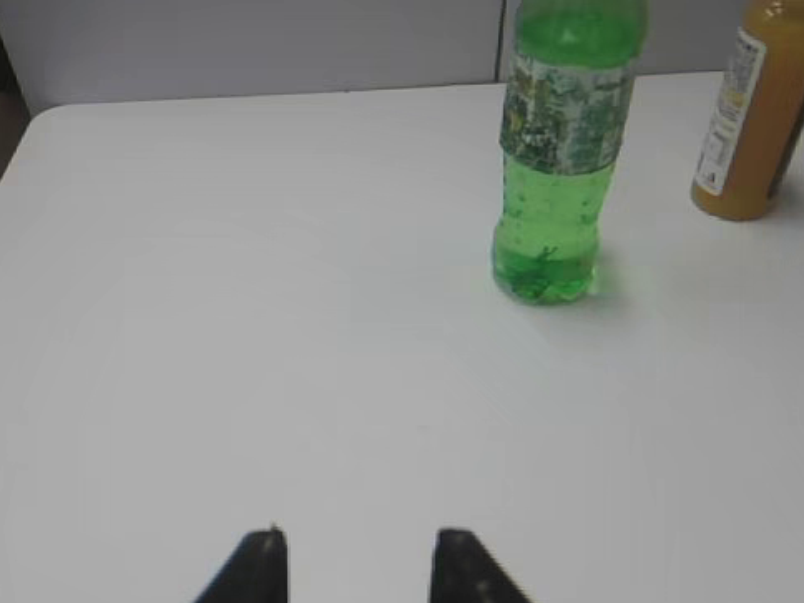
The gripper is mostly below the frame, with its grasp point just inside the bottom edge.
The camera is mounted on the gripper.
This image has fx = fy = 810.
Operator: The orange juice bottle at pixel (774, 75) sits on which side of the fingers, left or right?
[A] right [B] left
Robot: [A] right
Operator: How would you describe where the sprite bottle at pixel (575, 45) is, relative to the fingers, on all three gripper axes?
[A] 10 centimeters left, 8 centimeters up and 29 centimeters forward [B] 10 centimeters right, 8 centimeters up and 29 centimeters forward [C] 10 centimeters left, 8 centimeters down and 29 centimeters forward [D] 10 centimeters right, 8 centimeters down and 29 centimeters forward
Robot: [B] 10 centimeters right, 8 centimeters up and 29 centimeters forward
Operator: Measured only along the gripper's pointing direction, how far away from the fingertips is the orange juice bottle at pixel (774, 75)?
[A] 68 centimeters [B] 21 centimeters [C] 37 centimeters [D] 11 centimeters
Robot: [C] 37 centimeters
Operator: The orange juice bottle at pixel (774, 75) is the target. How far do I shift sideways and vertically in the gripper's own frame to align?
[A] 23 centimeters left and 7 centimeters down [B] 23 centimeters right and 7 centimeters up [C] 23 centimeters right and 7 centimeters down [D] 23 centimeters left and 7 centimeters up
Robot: [B] 23 centimeters right and 7 centimeters up
